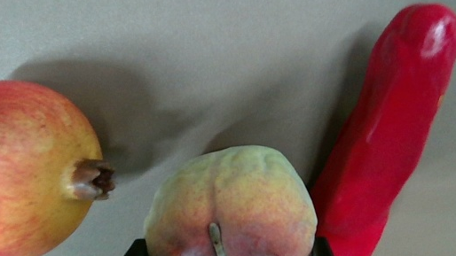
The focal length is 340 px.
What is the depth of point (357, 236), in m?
0.159
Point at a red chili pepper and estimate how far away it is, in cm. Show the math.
Location: (374, 155)
Endpoints: (348, 118), (423, 150)
Span in pixels = √((423 - 348)² + (150 - 118)²) = 82 px
Actual span ≈ 3.3 cm
Depth = focal length · actual span / span in pixels = 340 · 3.3 / 82 = 13.7 cm
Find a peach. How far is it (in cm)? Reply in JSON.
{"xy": [231, 221], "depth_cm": 12.7}
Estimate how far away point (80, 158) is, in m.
0.136
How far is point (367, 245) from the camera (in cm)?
16.7
